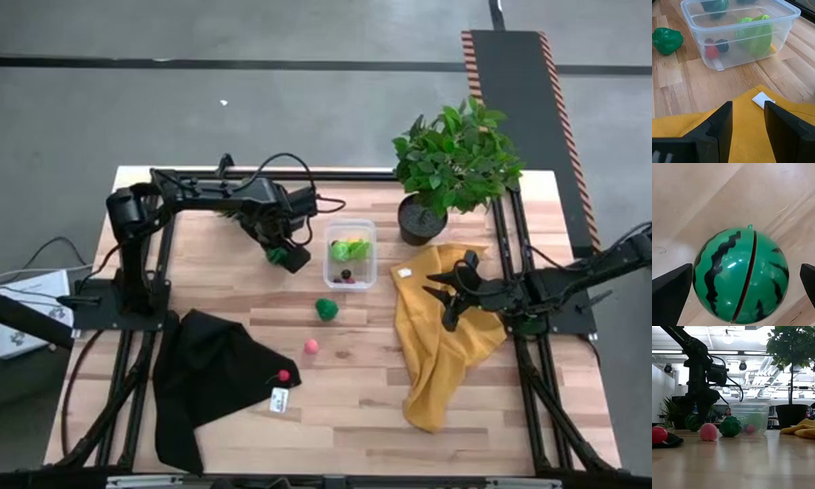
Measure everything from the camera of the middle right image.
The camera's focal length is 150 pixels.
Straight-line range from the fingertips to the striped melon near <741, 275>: 3 centimeters.
